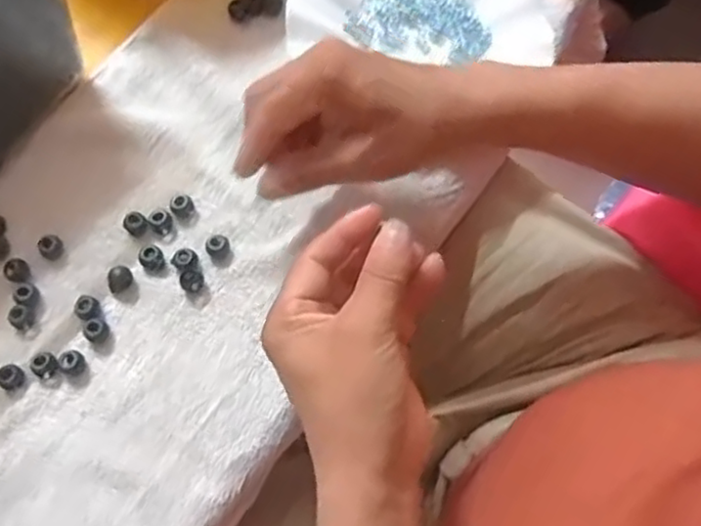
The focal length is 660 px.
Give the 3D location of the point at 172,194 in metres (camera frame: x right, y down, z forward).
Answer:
(-0.123, -0.047, 0.455)

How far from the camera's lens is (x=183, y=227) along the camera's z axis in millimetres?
443

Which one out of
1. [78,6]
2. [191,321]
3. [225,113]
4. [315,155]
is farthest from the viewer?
[78,6]

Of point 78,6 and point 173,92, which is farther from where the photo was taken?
point 78,6

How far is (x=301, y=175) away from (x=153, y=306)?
13.4 cm

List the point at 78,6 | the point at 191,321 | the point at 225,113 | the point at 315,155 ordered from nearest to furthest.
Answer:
the point at 315,155
the point at 191,321
the point at 225,113
the point at 78,6

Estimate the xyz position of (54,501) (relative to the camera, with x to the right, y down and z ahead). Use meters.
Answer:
(-0.170, 0.137, 0.363)

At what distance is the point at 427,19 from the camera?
50.6cm

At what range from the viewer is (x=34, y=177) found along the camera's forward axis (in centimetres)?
44.6

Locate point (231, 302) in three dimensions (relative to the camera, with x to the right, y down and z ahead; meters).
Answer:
(-0.077, 0.026, 0.422)

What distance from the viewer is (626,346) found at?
45.6 cm

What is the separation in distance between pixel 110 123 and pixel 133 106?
2.2 centimetres

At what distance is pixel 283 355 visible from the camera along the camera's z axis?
0.32m

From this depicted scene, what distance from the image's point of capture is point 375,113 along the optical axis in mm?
345

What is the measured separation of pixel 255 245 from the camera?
0.44 m

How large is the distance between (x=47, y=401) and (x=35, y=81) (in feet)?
0.71

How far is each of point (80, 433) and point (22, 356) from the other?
0.215 ft

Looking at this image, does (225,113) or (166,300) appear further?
(225,113)

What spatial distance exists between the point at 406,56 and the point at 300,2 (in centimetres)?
8.7

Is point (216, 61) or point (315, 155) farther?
point (216, 61)

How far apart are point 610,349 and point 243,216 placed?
0.27 metres

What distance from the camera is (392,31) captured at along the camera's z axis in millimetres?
508

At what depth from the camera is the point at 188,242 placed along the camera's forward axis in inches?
17.16
